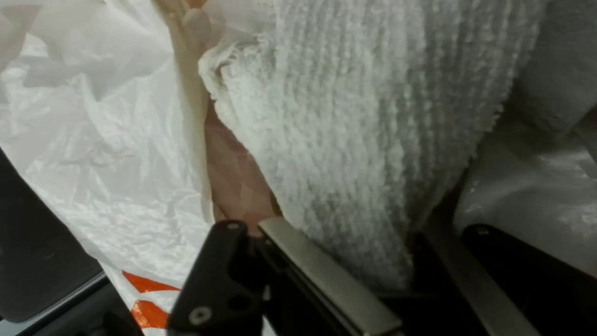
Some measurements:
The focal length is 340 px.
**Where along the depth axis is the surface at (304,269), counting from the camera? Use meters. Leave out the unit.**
0.097

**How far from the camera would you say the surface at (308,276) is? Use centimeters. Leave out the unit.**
9.4

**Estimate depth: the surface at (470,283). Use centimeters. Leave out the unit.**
9.4

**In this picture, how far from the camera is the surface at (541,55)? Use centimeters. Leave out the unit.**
11.8

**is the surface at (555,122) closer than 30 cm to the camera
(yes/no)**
yes

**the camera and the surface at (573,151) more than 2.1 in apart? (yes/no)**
yes

